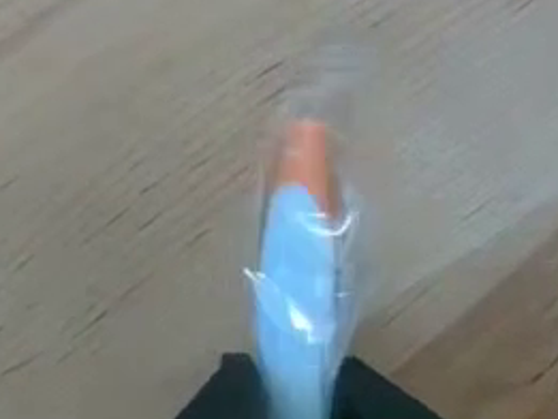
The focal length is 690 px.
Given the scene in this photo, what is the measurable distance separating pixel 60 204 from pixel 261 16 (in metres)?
0.039

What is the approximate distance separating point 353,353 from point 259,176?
0.096ft

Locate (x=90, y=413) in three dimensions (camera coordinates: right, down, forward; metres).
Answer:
(-0.028, 0.030, 0.097)

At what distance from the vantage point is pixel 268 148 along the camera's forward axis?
0.101m

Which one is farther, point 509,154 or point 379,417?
point 509,154

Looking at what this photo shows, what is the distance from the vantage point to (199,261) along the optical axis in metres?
0.099

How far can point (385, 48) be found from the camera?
4.05 inches

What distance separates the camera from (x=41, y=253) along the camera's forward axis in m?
0.097

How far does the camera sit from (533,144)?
105mm

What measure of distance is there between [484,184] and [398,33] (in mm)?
25

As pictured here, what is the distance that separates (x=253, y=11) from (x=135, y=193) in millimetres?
31

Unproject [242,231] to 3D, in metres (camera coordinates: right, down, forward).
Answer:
(-0.005, 0.003, 0.100)

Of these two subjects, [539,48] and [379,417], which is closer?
[379,417]

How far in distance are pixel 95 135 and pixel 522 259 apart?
6.5 cm

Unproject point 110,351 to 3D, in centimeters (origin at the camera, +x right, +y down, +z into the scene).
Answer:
(-2.5, 2.1, 9.8)

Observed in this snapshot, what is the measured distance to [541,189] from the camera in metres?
0.105

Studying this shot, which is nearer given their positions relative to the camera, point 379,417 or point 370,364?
point 379,417

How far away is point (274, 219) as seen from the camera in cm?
10.0

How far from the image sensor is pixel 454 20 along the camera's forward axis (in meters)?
0.104

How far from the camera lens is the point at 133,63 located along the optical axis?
0.099m
